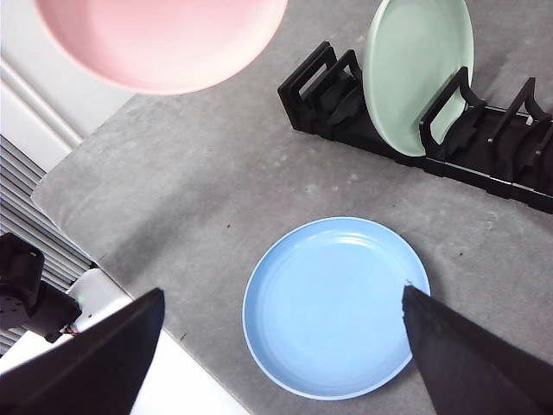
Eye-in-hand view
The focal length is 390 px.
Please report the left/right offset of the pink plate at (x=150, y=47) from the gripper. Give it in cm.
11.6 cm left
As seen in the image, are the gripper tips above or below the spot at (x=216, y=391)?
above
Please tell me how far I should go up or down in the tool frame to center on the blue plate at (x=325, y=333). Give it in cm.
19.8 cm down
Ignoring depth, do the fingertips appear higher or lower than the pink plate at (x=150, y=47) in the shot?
lower
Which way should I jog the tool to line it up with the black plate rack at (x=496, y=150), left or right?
right
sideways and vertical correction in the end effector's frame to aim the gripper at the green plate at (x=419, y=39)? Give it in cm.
15.8 cm right; 8.8 cm up
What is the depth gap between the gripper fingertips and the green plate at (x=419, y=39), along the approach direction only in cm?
39.0 cm
